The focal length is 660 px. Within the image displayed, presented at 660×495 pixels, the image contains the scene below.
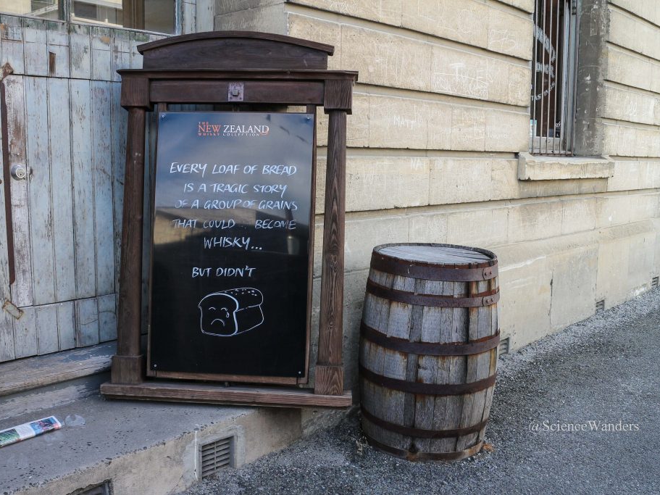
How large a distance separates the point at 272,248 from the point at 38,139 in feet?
3.88

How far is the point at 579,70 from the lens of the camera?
6.40m

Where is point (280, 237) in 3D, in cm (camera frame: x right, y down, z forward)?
(-23, -5, 308)

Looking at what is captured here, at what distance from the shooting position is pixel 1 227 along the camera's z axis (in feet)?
9.80

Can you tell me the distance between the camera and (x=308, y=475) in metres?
3.12

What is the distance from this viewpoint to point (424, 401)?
317cm

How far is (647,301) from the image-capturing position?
275 inches

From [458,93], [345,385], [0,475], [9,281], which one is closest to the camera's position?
[0,475]

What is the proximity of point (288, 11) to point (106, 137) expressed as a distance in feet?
3.59

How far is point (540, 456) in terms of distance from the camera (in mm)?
3420

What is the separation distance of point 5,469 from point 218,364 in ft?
3.21

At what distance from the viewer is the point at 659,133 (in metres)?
7.56

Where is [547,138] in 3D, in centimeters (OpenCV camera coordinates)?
(200, -101, 611)

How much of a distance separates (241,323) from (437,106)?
82.9 inches

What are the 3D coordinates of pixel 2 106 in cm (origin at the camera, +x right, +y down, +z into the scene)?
(-145, -62, 294)

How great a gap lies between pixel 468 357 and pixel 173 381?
4.60ft

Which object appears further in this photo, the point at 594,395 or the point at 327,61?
the point at 594,395

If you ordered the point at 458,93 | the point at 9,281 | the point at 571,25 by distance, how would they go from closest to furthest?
the point at 9,281 < the point at 458,93 < the point at 571,25

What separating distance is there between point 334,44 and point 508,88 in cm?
197

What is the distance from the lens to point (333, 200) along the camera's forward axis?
10.2 feet

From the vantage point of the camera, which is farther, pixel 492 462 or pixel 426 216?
pixel 426 216

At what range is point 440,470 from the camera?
3213 mm

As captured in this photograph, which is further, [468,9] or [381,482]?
[468,9]
